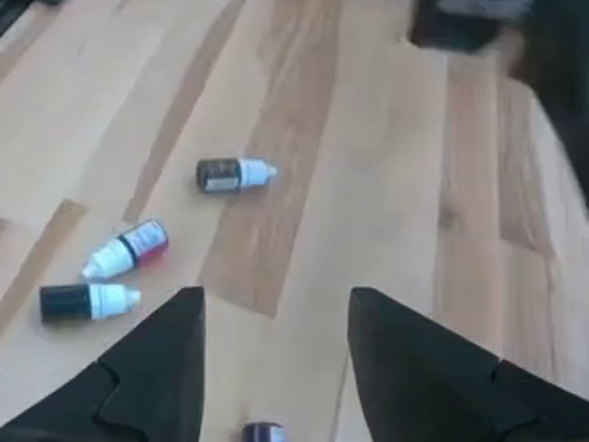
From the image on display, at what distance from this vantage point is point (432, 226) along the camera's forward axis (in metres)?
0.391

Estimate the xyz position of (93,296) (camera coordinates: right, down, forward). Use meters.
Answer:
(-0.096, 0.036, 0.271)

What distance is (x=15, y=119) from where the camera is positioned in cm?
33.8

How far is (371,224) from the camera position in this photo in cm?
37.6

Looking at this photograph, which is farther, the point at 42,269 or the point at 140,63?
the point at 140,63

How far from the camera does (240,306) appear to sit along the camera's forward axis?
31.4cm

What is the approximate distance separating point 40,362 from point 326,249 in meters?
0.172

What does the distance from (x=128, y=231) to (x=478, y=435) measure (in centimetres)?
25.9

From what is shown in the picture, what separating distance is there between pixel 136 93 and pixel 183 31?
82mm

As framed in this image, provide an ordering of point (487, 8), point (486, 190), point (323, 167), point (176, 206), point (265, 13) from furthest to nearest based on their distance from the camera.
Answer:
1. point (265, 13)
2. point (486, 190)
3. point (323, 167)
4. point (176, 206)
5. point (487, 8)

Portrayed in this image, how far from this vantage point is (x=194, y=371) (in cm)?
8.9

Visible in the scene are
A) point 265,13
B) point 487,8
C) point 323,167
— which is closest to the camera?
point 487,8

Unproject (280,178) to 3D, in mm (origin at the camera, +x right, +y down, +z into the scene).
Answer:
(-10, -28, 376)

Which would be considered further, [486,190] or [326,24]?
[326,24]

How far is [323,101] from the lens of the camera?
1.421ft

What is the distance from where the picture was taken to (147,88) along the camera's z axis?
1.270 ft

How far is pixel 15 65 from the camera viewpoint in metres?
0.363

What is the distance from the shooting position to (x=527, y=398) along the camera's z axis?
6.9 cm

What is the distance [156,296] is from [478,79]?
345mm

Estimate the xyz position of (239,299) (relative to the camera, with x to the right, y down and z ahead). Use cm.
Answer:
(-3.1, 4.2, 31.5)

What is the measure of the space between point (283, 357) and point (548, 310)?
0.585 feet

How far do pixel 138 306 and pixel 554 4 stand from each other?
224 millimetres

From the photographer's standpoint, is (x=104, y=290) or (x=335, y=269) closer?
(x=104, y=290)
